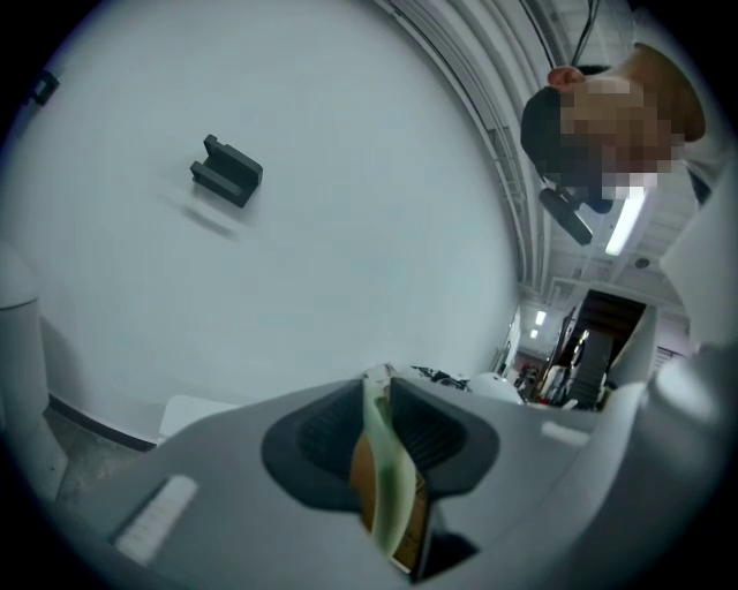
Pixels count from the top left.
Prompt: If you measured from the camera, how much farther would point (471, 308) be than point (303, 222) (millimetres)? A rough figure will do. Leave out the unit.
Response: 910

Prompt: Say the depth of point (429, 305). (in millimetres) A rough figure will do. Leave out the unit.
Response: 982

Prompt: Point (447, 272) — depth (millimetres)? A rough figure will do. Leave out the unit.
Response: 1043

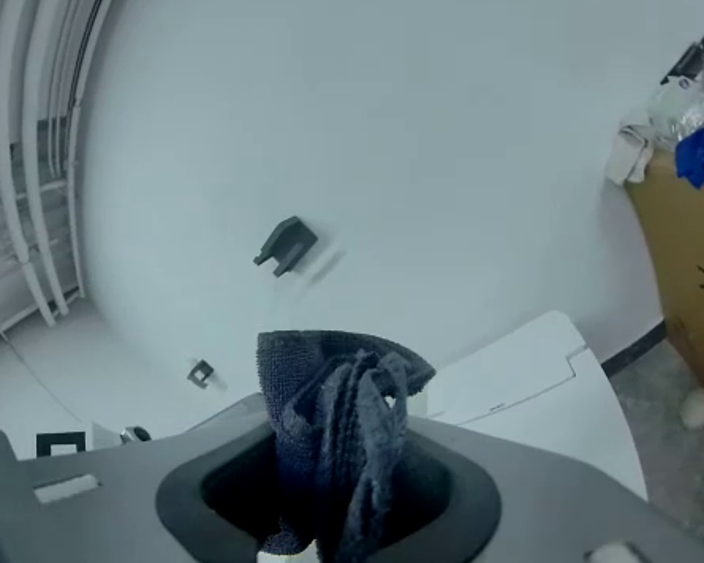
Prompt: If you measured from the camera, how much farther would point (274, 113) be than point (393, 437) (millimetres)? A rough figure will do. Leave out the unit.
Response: 494

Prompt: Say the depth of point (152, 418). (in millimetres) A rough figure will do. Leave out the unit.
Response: 1484

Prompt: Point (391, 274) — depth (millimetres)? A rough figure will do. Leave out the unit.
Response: 687

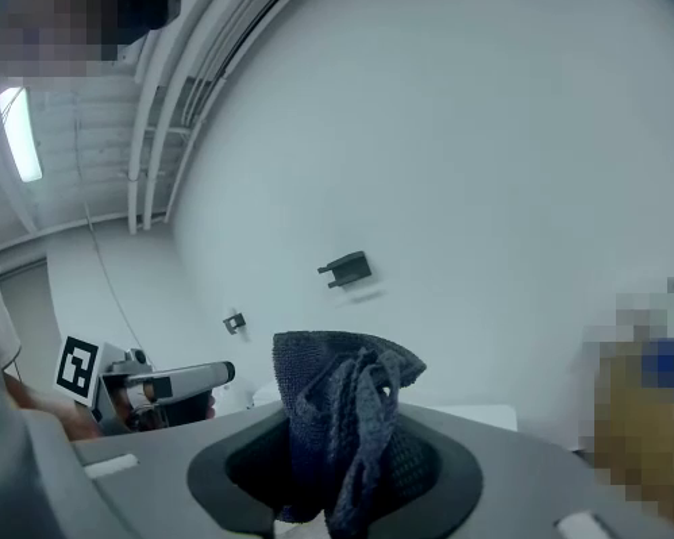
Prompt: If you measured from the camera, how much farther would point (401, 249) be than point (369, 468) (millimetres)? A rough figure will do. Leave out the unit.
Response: 629

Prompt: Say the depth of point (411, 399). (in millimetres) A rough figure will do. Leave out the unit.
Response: 745

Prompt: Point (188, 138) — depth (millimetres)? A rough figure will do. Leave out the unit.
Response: 1337

